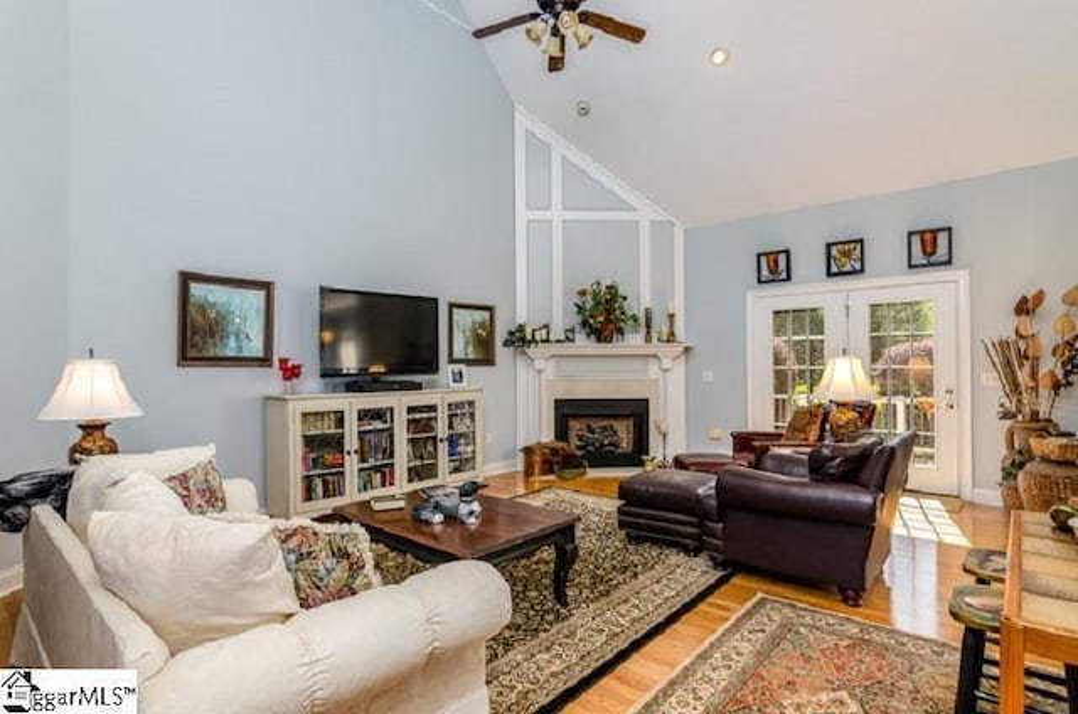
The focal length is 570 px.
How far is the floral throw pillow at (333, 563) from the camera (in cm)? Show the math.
Edge pixels: (291, 519), (318, 606)
True size ≈ 24.7 cm
Apparent size = √((318 − 291)² + (606 − 519)²) = 91 px
Distance from the camera = focal length × true size ÷ apparent size = 570 × 24.7 ÷ 91 = 154.7 cm
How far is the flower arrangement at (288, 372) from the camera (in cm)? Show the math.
Edge pixels: (288, 356), (288, 394)
True size ≈ 29.0 cm
Apparent size = 394 − 356 = 38 px
Distance from the camera = focal length × true size ÷ apparent size = 570 × 29.0 ÷ 38 = 435.0 cm
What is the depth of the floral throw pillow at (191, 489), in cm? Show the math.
Edge pixels: (164, 482), (215, 462)
True size ≈ 23.4 cm
Apparent size = √((215 − 164)² + (482 − 462)²) = 55 px
Distance from the camera = focal length × true size ÷ apparent size = 570 × 23.4 ÷ 55 = 242.5 cm
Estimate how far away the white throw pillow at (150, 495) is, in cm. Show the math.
Edge pixels: (101, 507), (188, 511)
True size ≈ 27.2 cm
Apparent size = √((188 − 101)² + (511 − 507)²) = 87 px
Distance from the camera = focal length × true size ÷ apparent size = 570 × 27.2 ÷ 87 = 178.2 cm
